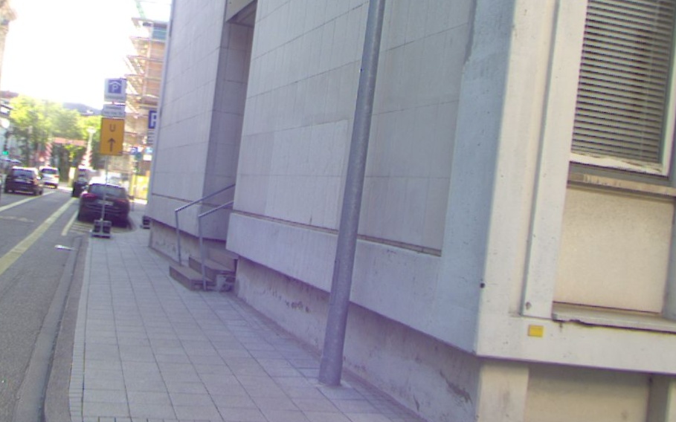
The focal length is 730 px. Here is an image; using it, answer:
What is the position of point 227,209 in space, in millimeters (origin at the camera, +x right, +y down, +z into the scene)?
(-1841, -13, 11967)

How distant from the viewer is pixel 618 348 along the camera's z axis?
5.00 meters

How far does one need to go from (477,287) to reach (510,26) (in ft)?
4.99

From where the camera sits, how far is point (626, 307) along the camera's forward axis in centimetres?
531

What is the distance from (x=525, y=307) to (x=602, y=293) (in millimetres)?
769

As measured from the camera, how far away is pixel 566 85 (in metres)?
4.75

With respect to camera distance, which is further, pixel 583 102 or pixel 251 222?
pixel 251 222

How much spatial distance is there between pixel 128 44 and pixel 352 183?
75.4 m

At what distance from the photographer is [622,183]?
5212 millimetres

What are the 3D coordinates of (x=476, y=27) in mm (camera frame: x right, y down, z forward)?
(867, -1146, 4950)

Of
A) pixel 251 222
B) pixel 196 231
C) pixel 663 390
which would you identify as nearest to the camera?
pixel 663 390

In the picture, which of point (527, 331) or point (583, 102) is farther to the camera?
point (583, 102)

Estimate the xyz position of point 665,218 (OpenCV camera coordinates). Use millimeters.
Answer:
(2149, 41, 5420)

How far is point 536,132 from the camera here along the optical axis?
4.74m

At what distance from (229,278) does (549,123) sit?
20.7 ft

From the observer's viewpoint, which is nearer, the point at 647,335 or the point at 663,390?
the point at 647,335

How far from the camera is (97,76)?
1731 cm

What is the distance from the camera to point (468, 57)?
5.03 meters

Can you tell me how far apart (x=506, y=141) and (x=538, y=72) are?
1.47 feet

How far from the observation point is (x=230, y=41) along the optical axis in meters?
11.9

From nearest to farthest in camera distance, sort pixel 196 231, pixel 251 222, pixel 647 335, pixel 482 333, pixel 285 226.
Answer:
pixel 482 333, pixel 647 335, pixel 285 226, pixel 251 222, pixel 196 231

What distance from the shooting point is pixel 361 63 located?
664 cm

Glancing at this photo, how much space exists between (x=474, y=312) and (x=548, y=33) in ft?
5.55
